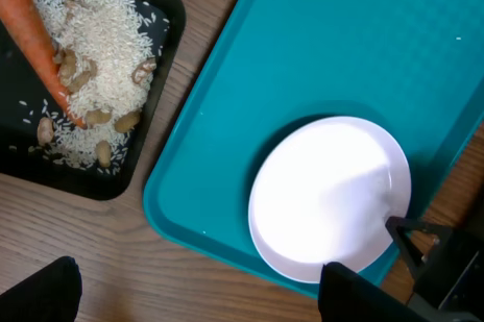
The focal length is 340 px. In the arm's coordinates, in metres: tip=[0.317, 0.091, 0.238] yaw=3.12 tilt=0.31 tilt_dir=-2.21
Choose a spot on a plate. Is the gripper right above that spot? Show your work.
Plate: at (331, 189)
Where the gripper would land: (153, 139)
Gap right in the image ~ 0.190 m
Gap up in the image ~ -0.056 m
Image right, in the arm's axes = (cos(yaw), sin(yaw)) = (cos(3.12), sin(3.12)) = (-1.000, 0.022)
Image up, in the arm's axes = (-sin(yaw), cos(yaw)) = (-0.022, -1.000)
Move = gap right * image right + gap up * image up = 0.190 * (-1.000, 0.022) + (-0.056) * (-0.022, -1.000) = (-0.189, 0.060) m
Target = tip + move = (0.317, 0.091) + (-0.189, 0.060) = (0.128, 0.151) m
Distance to move = sqrt((-0.189)**2 + 0.060**2) = 0.198 m
Lined up (within 0.02 m)? 0.198 >= 0.02, so no
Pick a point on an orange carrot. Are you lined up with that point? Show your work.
Orange carrot: at (14, 3)
Where the gripper would land: (153, 139)
Gap right in the image ~ -0.107 m
Gap up in the image ~ 0.114 m
Image right, in the arm's axes = (cos(yaw), sin(yaw)) = (cos(3.12), sin(3.12)) = (-1.000, 0.022)
Image up, in the arm's axes = (-sin(yaw), cos(yaw)) = (-0.022, -1.000)
Move = gap right * image right + gap up * image up = -0.107 * (-1.000, 0.022) + 0.114 * (-0.022, -1.000) = (0.104, -0.116) m
Target = tip + move = (0.317, 0.091) + (0.104, -0.116) = (0.421, -0.025) m
Distance to move = sqrt(0.104**2 + (-0.116)**2) = 0.156 m
Lined up (within 0.02 m)? 0.156 >= 0.02, so no
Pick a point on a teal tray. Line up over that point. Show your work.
Teal tray: at (389, 45)
Where the gripper would land: (153, 139)
Gap right in the image ~ 0.243 m
Gap up in the image ~ 0.096 m
Image right, in the arm's axes = (cos(yaw), sin(yaw)) = (cos(3.12), sin(3.12)) = (-1.000, 0.022)
Image up, in the arm's axes = (-sin(yaw), cos(yaw)) = (-0.022, -1.000)
Move = gap right * image right + gap up * image up = 0.243 * (-1.000, 0.022) + 0.096 * (-0.022, -1.000) = (-0.245, -0.091) m
Target = tip + move = (0.317, 0.091) + (-0.245, -0.091) = (0.072, 0.000) m
Distance to move = sqrt((-0.245)**2 + (-0.091)**2) = 0.261 m
Lined up already (within 0.02 m)? 0.261 >= 0.02, so no
